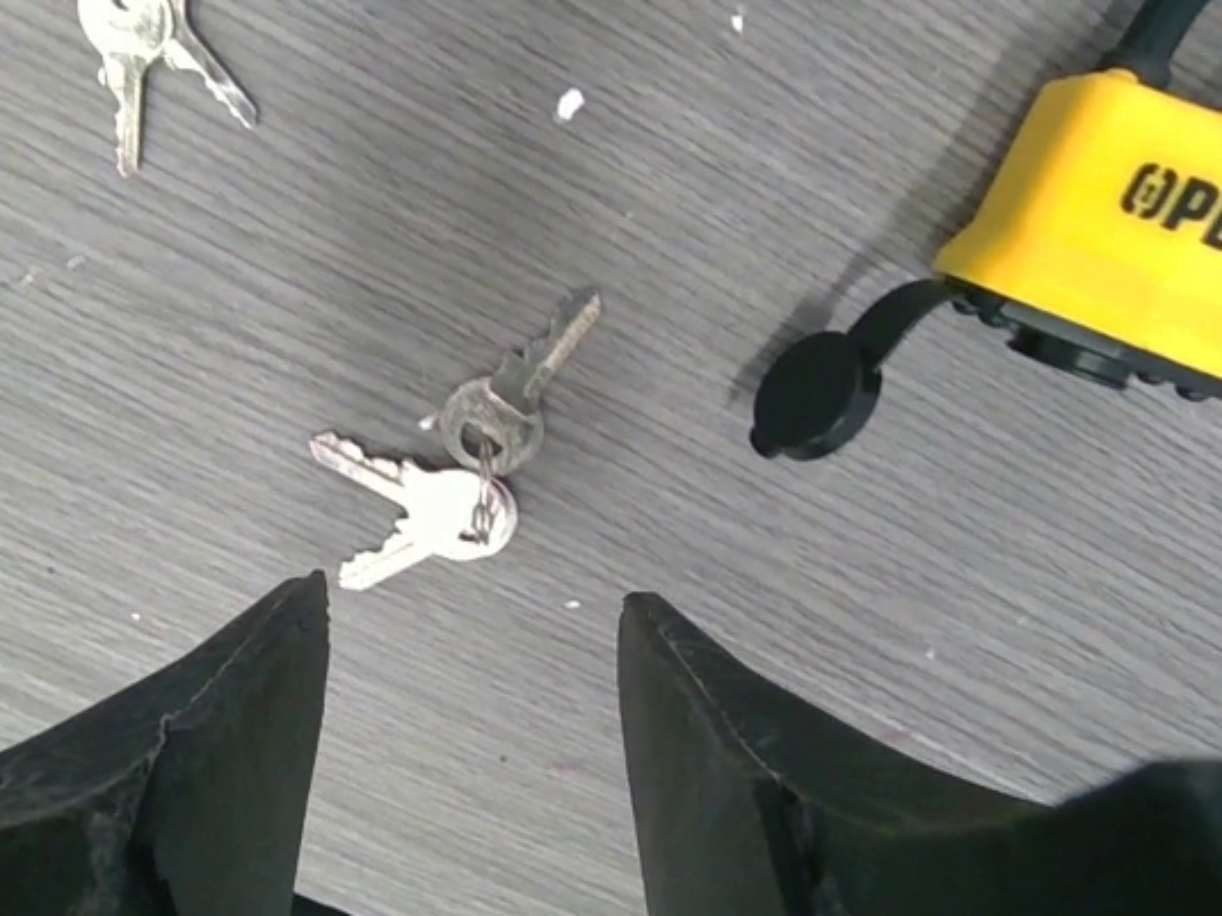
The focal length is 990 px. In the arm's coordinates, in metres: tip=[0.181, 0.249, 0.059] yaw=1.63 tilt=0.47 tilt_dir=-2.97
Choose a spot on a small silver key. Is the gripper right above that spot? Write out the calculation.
Small silver key: pixel (487, 419)
Where the gripper would land: (481, 482)
Offset right in the picture ≈ 0.001 m
Offset up in the picture ≈ 0.013 m
Picture right, in the arm's axes = (cos(yaw), sin(yaw)) = (cos(1.63), sin(1.63)) = (-0.059, 0.998)
Picture up, in the arm's axes = (-sin(yaw), cos(yaw)) = (-0.998, -0.059)
Move = offset right · picture right + offset up · picture up = 0.001 · (-0.059, 0.998) + 0.013 · (-0.998, -0.059) = (-0.013, 0.000) m
Goal = tip + move = (0.181, 0.249) + (-0.013, 0.000) = (0.168, 0.249) m
Length of the move = √((-0.013)² + 0.000²) = 0.013 m
Lined up (within 0.02 m)? 0.013 < 0.02, so yes
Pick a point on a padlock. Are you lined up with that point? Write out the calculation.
Padlock: pixel (1145, 240)
Where the gripper would land: (481, 482)
Offset right in the picture ≈ 0.099 m
Offset up in the picture ≈ 0.052 m
Picture right, in the arm's axes = (cos(yaw), sin(yaw)) = (cos(1.63), sin(1.63)) = (-0.059, 0.998)
Picture up, in the arm's axes = (-sin(yaw), cos(yaw)) = (-0.998, -0.059)
Move = offset right · picture right + offset up · picture up = 0.099 · (-0.059, 0.998) + 0.052 · (-0.998, -0.059) = (-0.058, 0.096) m
Goal = tip + move = (0.181, 0.249) + (-0.058, 0.096) = (0.123, 0.345) m
Length of the move = √((-0.058)² + 0.096²) = 0.112 m
Lined up (within 0.02 m)? 0.112 ≥ 0.02, so no
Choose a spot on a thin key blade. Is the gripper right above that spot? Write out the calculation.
Thin key blade: pixel (528, 368)
Where the gripper would land: (481, 482)
Offset right in the picture ≈ 0.008 m
Offset up in the picture ≈ 0.024 m
Picture right, in the arm's axes = (cos(yaw), sin(yaw)) = (cos(1.63), sin(1.63)) = (-0.059, 0.998)
Picture up, in the arm's axes = (-sin(yaw), cos(yaw)) = (-0.998, -0.059)
Move = offset right · picture right + offset up · picture up = 0.008 · (-0.059, 0.998) + 0.024 · (-0.998, -0.059) = (-0.024, 0.007) m
Goal = tip + move = (0.181, 0.249) + (-0.024, 0.007) = (0.157, 0.256) m
Length of the move = √((-0.024)² + 0.007²) = 0.025 m
Lined up (within 0.02 m)? 0.025 ≥ 0.02, so no
